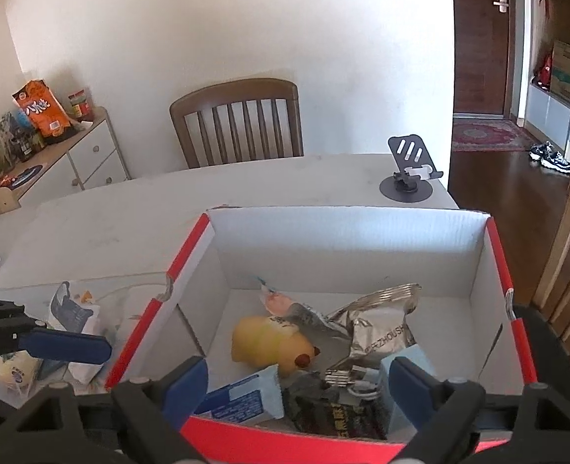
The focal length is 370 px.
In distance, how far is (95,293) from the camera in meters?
0.47

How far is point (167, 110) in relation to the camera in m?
1.29

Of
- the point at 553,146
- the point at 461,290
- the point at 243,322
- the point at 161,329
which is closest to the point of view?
the point at 161,329

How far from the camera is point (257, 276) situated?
1.341 ft

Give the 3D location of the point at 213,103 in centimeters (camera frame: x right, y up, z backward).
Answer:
(-24.9, 45.0, -121.7)

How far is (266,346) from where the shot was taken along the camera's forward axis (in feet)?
1.00

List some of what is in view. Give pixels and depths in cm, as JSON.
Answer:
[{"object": "sideboard", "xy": [75, 156], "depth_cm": 108.7}, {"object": "grey phone stand", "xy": [410, 171], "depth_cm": 49.7}, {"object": "toy", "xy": [269, 345], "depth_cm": 30.4}]

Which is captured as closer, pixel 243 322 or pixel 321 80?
pixel 243 322

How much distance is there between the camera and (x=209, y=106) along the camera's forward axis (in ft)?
4.01

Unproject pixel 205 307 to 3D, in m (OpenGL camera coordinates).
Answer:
(-0.080, -0.075, -0.359)

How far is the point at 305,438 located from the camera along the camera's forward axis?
17.3 cm

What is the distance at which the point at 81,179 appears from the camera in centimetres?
112.0

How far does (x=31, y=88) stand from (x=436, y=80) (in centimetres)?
140.7

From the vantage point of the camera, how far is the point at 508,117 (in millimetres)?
2648

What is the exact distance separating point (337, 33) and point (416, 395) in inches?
48.98

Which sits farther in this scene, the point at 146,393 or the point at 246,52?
the point at 246,52

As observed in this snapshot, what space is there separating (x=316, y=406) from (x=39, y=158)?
1.23 meters

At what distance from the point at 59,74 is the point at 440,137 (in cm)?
150.8
